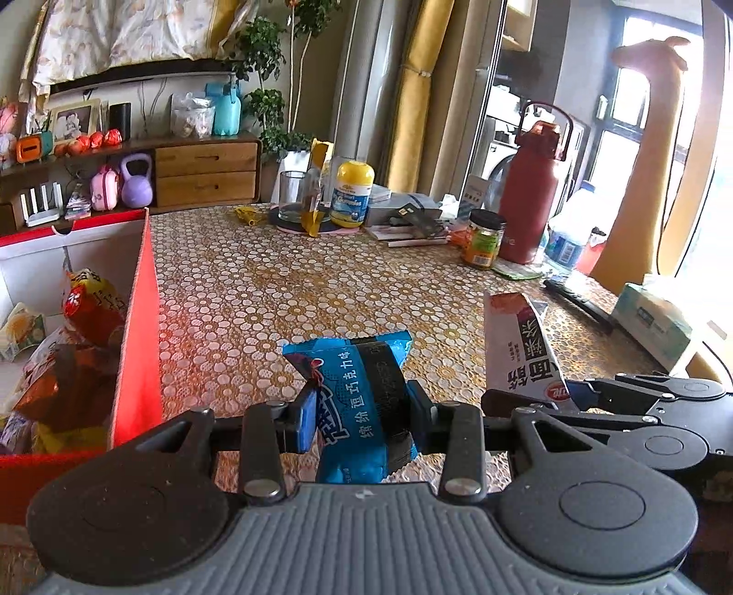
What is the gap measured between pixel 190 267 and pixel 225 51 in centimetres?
146.8

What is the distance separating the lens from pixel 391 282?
440mm

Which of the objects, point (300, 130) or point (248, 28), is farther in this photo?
point (300, 130)

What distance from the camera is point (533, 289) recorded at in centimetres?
50.3

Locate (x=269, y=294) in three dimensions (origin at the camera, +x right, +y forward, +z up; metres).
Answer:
(-0.106, 0.374, 0.012)

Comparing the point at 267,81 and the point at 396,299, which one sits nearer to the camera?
the point at 396,299

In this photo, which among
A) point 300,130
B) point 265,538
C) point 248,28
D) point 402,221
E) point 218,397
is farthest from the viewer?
point 300,130

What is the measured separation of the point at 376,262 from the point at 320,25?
1501 mm

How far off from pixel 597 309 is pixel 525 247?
0.560ft

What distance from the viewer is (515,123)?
1.567 meters

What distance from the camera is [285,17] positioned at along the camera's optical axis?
118.6 centimetres

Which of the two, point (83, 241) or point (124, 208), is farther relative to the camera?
point (124, 208)

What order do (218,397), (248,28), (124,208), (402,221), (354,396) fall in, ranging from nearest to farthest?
(354,396)
(218,397)
(402,221)
(248,28)
(124,208)

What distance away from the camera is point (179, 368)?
261 millimetres

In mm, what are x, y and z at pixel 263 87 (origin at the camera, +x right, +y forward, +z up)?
(-504, 1416, 1094)

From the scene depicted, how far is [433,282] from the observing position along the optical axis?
1.505ft

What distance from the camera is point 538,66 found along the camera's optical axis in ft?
5.296

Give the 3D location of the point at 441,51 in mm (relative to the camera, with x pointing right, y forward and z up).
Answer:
(368, 1274, 1211)

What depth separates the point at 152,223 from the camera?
488 millimetres

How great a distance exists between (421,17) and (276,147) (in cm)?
93.6

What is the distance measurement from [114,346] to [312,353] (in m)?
0.207

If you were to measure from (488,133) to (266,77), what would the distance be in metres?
1.141

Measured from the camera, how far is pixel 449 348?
34.4cm
